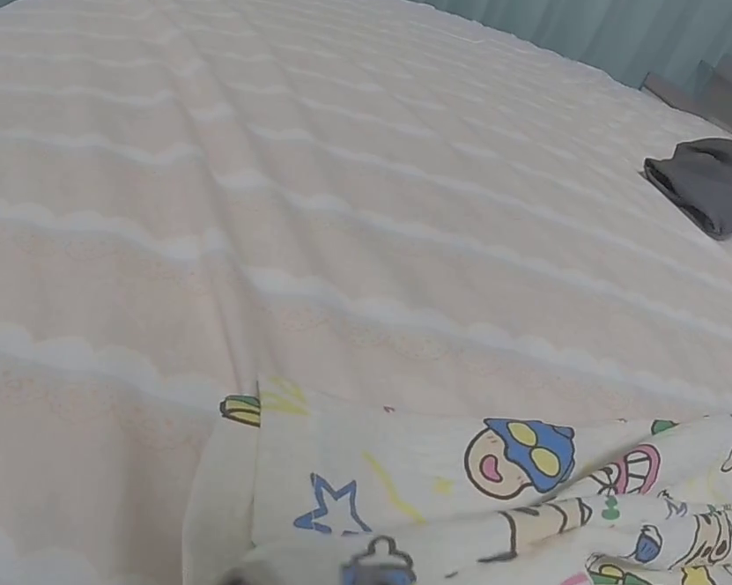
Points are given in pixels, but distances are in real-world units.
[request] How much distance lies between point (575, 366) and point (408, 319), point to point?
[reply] 10.0 centimetres
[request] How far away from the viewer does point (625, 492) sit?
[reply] 14.7 centimetres
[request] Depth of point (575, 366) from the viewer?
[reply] 24.0 centimetres
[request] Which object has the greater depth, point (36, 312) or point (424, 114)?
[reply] point (424, 114)
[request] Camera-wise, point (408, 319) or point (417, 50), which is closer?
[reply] point (408, 319)
